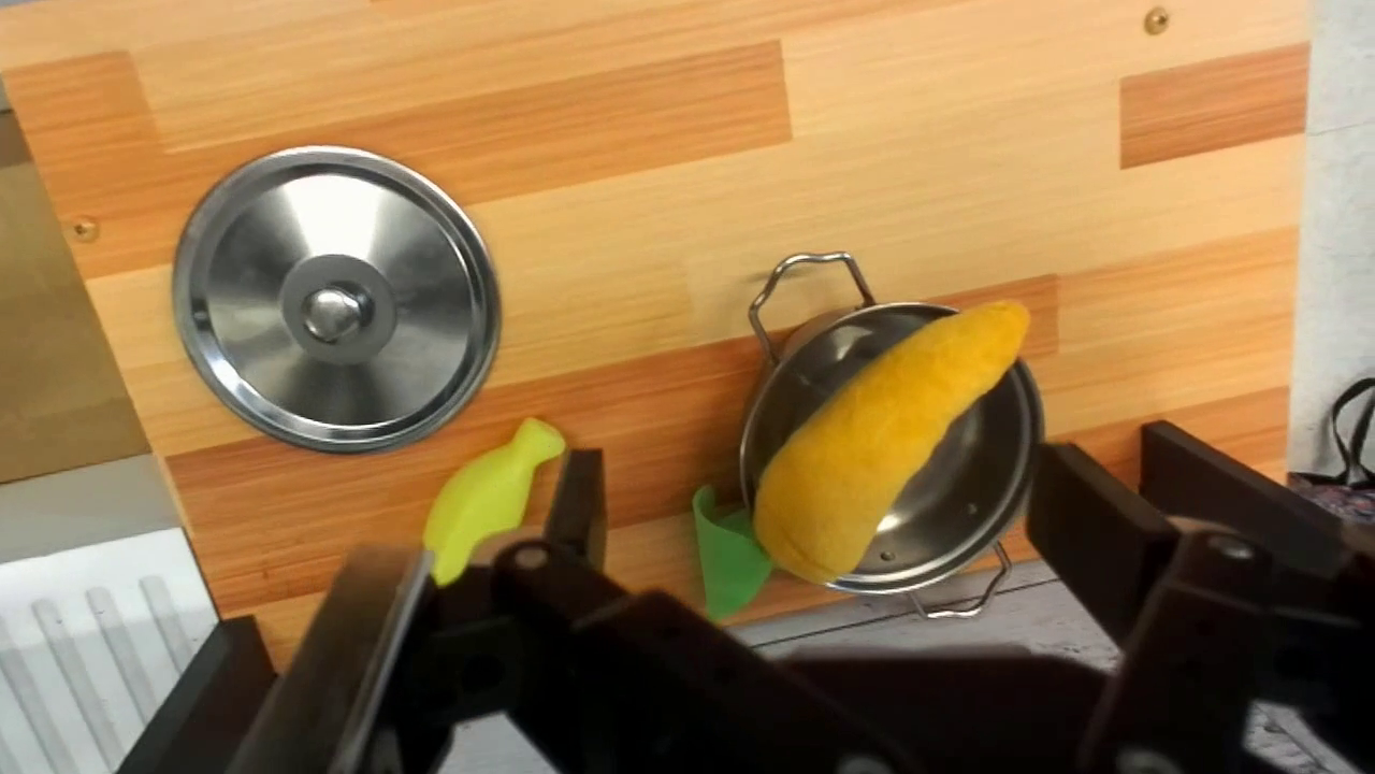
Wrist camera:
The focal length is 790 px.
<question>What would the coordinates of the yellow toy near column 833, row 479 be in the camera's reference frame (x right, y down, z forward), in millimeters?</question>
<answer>(45, 29, 251)</answer>
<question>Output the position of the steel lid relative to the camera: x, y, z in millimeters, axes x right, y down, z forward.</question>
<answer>(-113, -27, 251)</answer>
